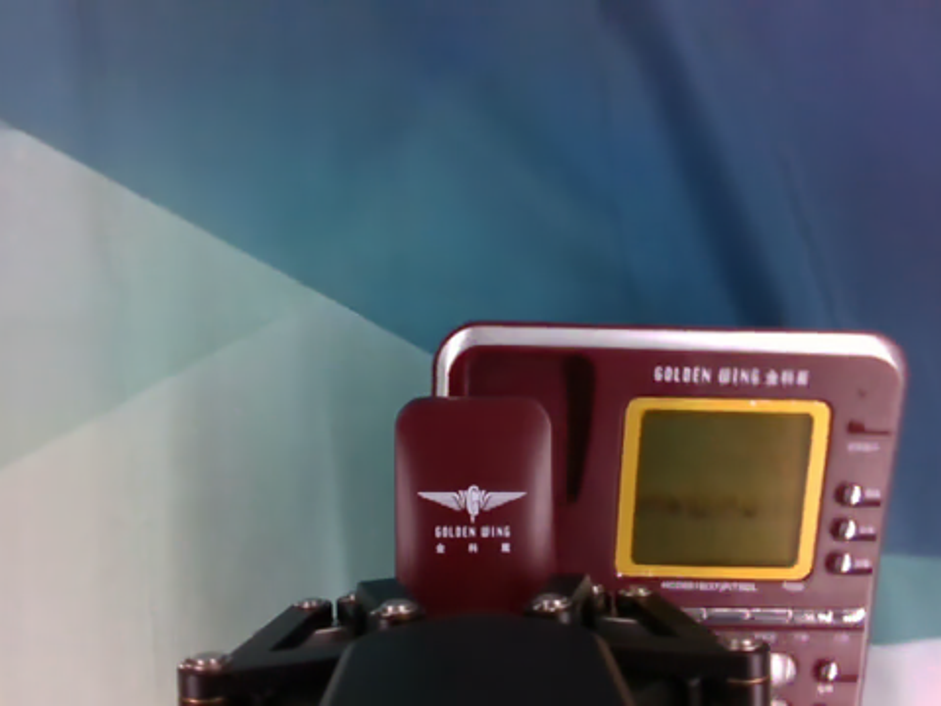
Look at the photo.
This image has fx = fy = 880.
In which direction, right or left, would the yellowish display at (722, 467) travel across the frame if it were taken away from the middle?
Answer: right
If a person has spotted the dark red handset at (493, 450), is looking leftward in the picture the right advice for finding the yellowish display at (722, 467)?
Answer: no
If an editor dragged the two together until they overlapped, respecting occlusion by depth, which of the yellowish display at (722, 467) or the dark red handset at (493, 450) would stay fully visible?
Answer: the dark red handset
